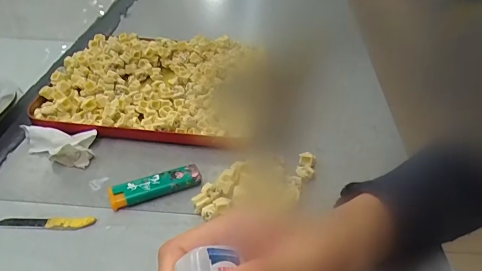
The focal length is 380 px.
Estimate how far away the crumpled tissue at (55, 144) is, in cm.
37.0
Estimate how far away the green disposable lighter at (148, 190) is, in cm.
33.6
